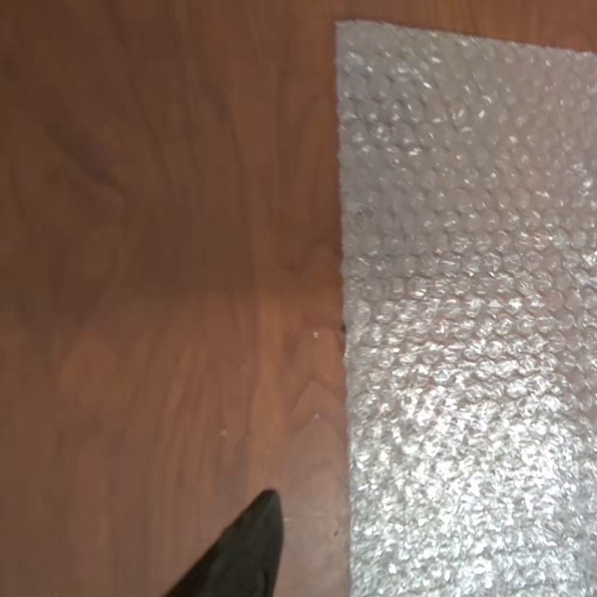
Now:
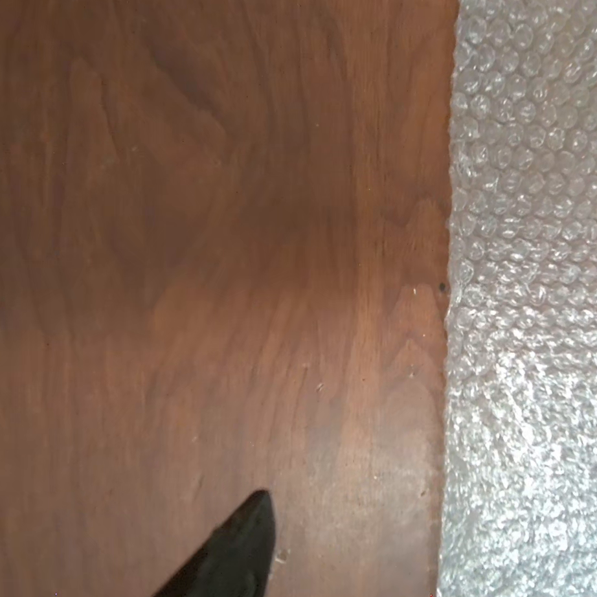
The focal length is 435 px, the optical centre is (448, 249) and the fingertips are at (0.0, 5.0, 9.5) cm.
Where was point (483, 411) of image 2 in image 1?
[390, 448]
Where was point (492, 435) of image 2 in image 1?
[402, 472]
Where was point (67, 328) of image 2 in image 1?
out of view
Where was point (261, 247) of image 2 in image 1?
[162, 303]
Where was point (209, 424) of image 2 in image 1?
[117, 474]
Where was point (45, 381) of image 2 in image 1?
out of view
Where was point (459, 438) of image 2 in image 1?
[365, 477]
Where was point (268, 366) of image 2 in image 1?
[172, 415]
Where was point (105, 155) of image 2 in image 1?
[13, 233]
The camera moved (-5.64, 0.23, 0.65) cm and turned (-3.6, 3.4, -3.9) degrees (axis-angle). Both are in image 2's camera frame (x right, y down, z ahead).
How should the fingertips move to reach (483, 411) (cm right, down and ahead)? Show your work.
Match in image 1: (390, 448)
Lens distortion: small
With the camera's turn undone = (390, 448) rotated by (3.6, -3.4, 3.9) degrees = (353, 413)
Parallax in x = 353 - 483 = -130 px
Pixels from centre = 353 - 448 = -95 px
Depth = (focal length * move right - pixels from centre * move ahead) / parallax = (435 * (-5.64) - (-95) * 0.65) / (-130) = (-2453.4 - (-61.75)) / (-130) = -2391.65 / (-130) = 18.4 cm
Right of the camera: about 1.5 cm
Down from the camera: about 6.4 cm
Offset = (right, down, depth) - fingertips = (1.5, 6.4, 18.4) - (0.0, 5.0, 9.5) = (1.5, 1.4, 8.9) cm
If I closed now, would that point be between the fingertips? no
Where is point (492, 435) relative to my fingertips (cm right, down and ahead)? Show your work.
Match in image 1: (402, 472)
Lens distortion: small
With the camera's turn undone = (402, 472) rotated by (3.6, -3.4, 3.9) degrees = (364, 436)
Parallax in x = 364 - 492 = -128 px
Pixels from centre = 364 - 448 = -84 px
Depth = (focal length * move right - pixels from centre * move ahead) / parallax = (435 * (-5.64) - (-84) * 0.65) / (-128) = (-2453.4 - (-54.6)) / (-128) = -2398.8 / (-128) = 18.7 cm
Right of the camera: about 1.9 cm
Down from the camera: about 7.5 cm
Offset = (right, down, depth) - fingertips = (1.9, 7.5, 18.7) - (0.0, 5.0, 9.5) = (1.9, 2.5, 9.2) cm
If I closed now, would that point be between the fingertips? no
